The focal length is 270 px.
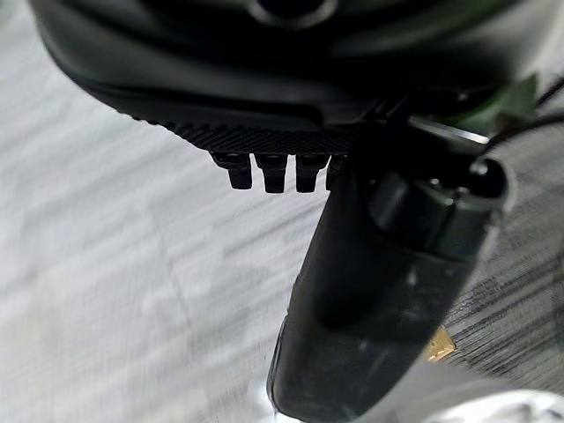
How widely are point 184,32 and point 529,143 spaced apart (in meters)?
0.885

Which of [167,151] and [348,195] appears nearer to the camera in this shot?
[348,195]

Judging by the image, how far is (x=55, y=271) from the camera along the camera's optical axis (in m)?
0.651

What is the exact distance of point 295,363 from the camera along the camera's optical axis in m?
0.079

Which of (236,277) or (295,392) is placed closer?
(295,392)

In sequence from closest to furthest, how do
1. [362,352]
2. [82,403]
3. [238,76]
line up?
[238,76], [362,352], [82,403]

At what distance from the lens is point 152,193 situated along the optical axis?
0.685 m

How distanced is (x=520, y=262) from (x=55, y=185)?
1167 mm

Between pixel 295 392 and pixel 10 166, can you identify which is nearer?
pixel 295 392

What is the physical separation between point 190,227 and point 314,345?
64.2cm

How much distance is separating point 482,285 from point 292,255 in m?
0.426

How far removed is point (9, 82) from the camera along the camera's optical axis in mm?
828

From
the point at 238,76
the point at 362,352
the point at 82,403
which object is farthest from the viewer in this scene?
the point at 82,403

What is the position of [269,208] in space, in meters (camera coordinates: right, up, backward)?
(-0.066, 0.036, -0.655)

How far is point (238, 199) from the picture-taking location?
666 millimetres

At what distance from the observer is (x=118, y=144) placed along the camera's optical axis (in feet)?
2.400

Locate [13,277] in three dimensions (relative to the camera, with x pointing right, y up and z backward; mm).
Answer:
(-704, -133, -656)

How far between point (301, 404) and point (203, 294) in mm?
579

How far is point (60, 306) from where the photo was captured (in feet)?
2.064

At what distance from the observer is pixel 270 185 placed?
21.7cm

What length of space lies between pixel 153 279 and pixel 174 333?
13.4 cm

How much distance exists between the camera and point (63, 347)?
605mm

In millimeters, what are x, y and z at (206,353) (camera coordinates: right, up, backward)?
(-194, -282, -581)
